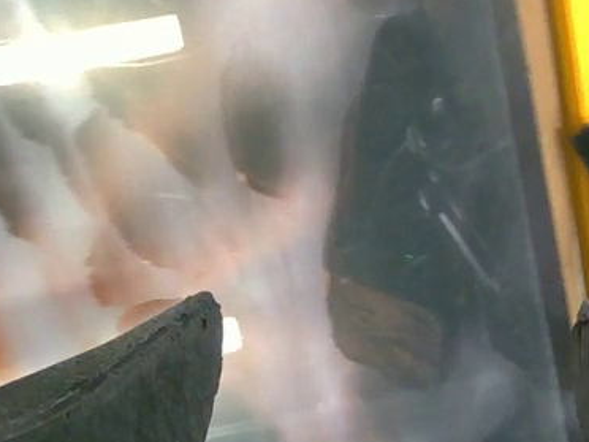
By what amount is pixel [559, 129] deeper than pixel [125, 433]? Give it in cm. Answer in JSON.

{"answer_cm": 15.0}

From this vantage point, how far off is pixel [507, 57]? Give it in cm. Answer in JSON.

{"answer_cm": 25.4}

what is distance of pixel [187, 97] to the camera
Give it in cm. Answer in JSON.

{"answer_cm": 22.7}

Checking: how far is pixel [559, 129] from pixel [507, 57]? Give it in cm. Answer in JSON.

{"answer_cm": 3.5}

what depth is pixel [266, 81] at
Give it in cm. Answer in JSON.

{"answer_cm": 23.4}

what is distance of pixel [483, 260] to the camera
Give it in cm. Answer in JSON.

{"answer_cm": 26.0}

Let me check the distance from pixel [562, 156] to pixel [483, 260]. Give it in cm. Answer in JSON.

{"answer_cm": 5.3}

